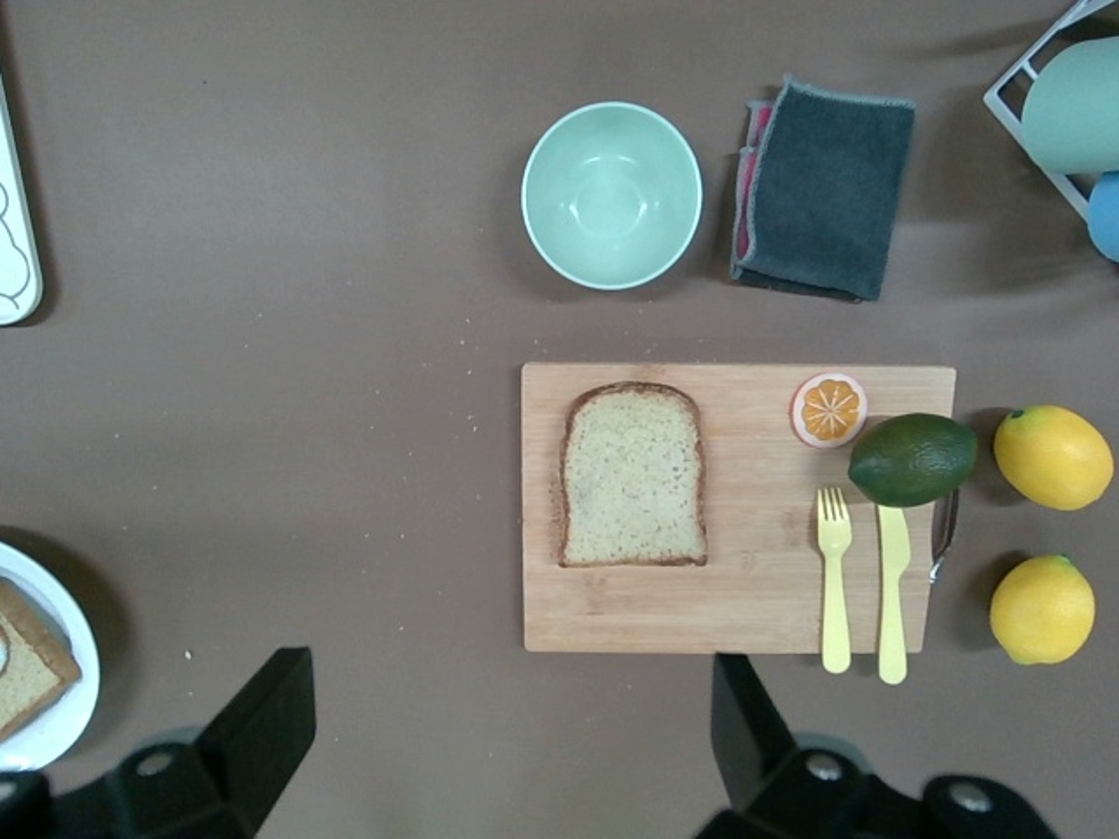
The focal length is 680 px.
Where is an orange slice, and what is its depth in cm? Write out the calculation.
Location: (829, 402)
Edge pixels: (792, 409), (868, 409)
Span in the image = 868 - 792 = 76 px
True span ≈ 5.7 cm
Distance from the camera = focal length × true span / span in the image = 680 × 5.7 / 76 = 51.0 cm
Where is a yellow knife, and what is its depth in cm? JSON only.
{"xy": [892, 520], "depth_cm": 53.0}
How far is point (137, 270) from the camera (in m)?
0.52
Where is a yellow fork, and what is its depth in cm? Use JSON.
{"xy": [833, 523], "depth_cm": 52.2}
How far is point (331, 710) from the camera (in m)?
0.59
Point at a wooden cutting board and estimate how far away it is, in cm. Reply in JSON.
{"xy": [756, 598], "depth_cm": 54.8}
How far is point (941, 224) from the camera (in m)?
0.50
